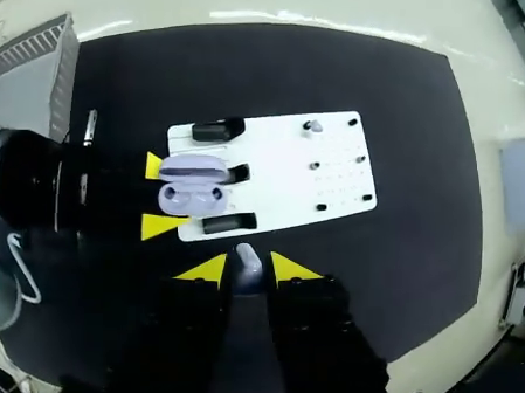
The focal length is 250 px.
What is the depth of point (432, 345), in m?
0.355
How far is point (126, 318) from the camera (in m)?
0.273
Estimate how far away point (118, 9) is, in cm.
35.1
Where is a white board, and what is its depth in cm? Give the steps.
Location: (283, 192)
Edges: (266, 117), (279, 229)
Size in pixels = sqrt((279 - 266)^2 + (229 - 117)^2) = 113 px
True size ≈ 15.7 cm
Distance = focal length * true size / size in pixels = 250 * 15.7 / 113 = 34.7 cm
